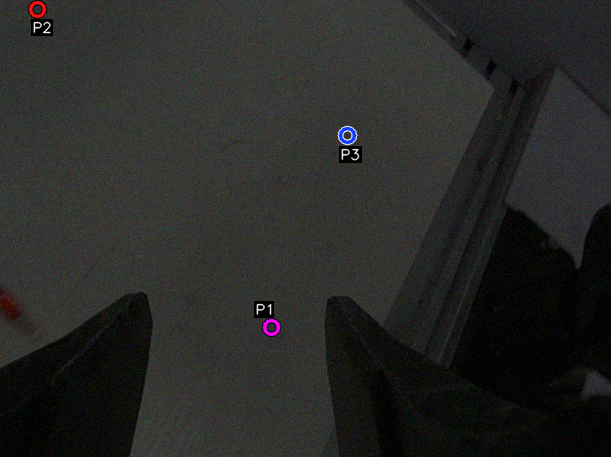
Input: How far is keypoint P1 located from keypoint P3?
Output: Around 15.4 cm.
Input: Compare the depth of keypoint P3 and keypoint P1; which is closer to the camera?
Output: Keypoint P1.
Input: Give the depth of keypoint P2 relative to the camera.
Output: Around 31.5 cm.
